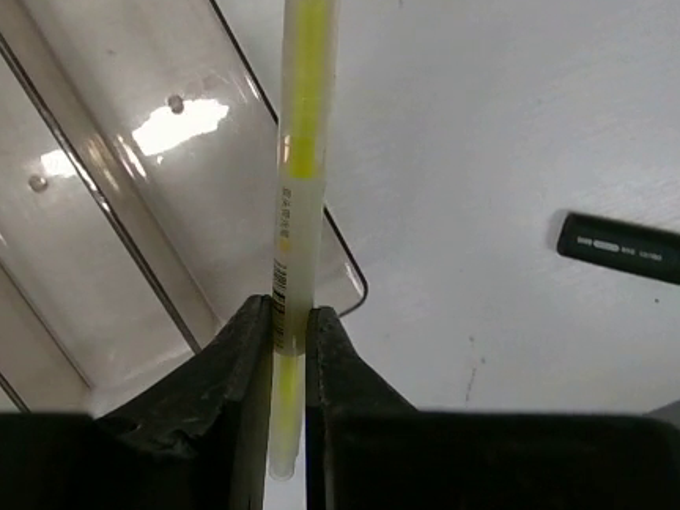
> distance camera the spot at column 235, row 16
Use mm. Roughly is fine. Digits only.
289
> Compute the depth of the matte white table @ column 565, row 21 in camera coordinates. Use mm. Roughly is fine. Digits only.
311
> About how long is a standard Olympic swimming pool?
An Olympic swimming pool is 50 metres long.
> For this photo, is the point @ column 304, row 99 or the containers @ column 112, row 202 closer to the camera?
point @ column 304, row 99
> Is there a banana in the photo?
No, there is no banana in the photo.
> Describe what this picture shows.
A dark gripper holds a slim translucent and yellow pen-like item above a pale surface, with clear plastic trays on the left and a black object on the right.
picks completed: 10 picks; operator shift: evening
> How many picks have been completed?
10 picks
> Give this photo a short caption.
Gripper holding a yellow pen-like item
